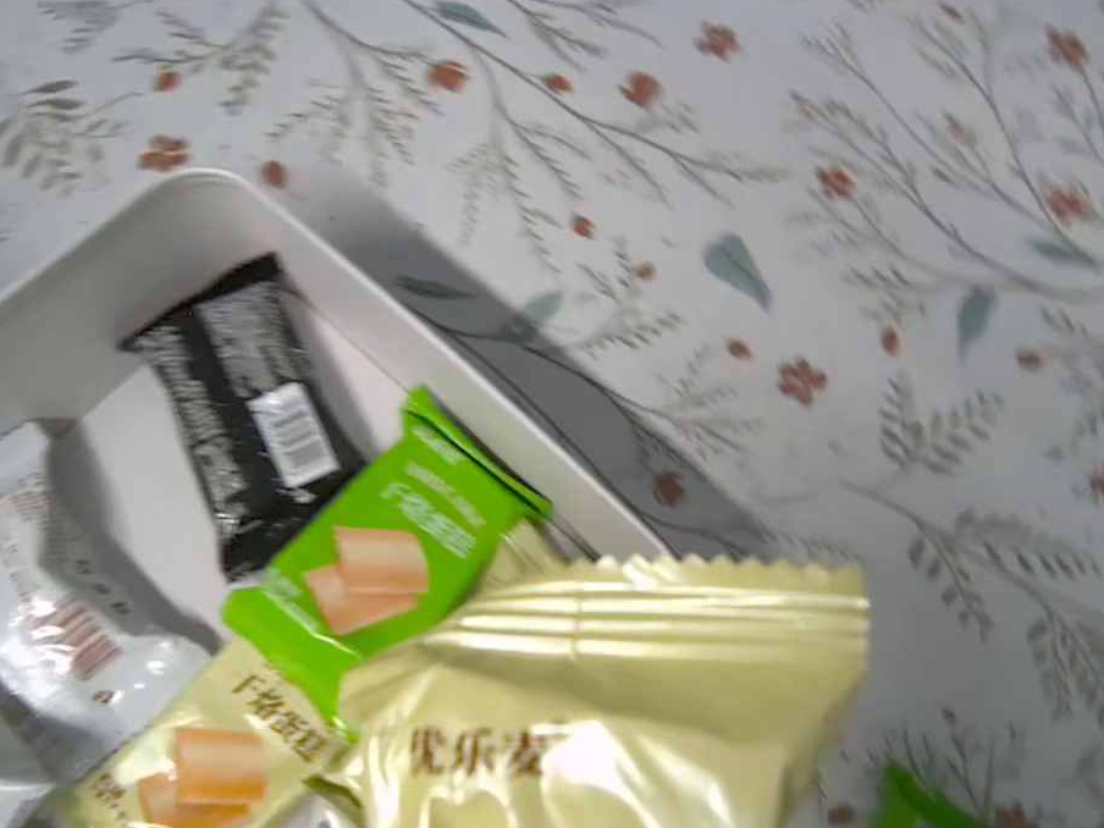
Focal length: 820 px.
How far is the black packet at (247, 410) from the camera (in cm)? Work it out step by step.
Actual size ≈ 7.6 cm
Opposite edges: (196, 296), (301, 529)
Size in the image = √((301 - 196)² + (529 - 296)²) = 256 px
Distance = focal length × actual size / size in the image = 820 × 7.6 / 256 = 24.3 cm
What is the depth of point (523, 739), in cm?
6.9
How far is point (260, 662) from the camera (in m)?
0.225
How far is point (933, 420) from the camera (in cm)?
28.5
